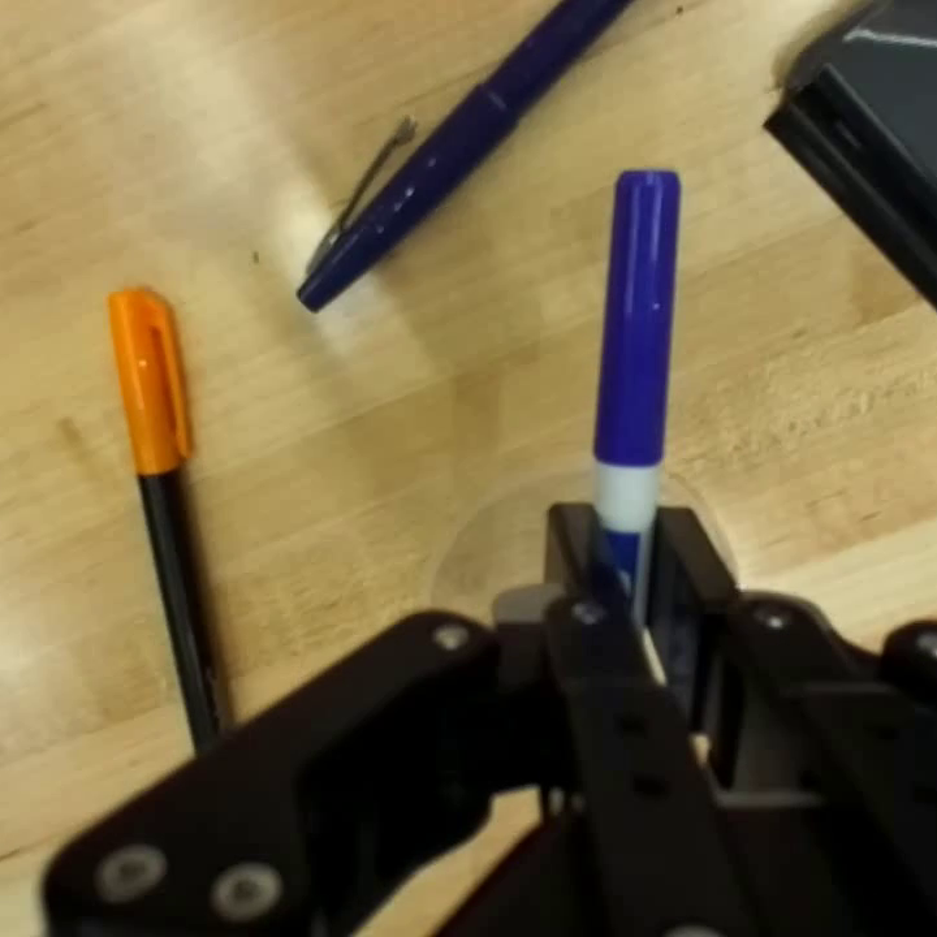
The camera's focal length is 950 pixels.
Please tell me whether the purple cap or the orange-capped black marker is farther from the camera.
orange-capped black marker
What is the longest measurement of the purple cap? I need it in inches. Digits only.
1.9
What's the purple cap's width? I need it in inches. Digits only.
0.4
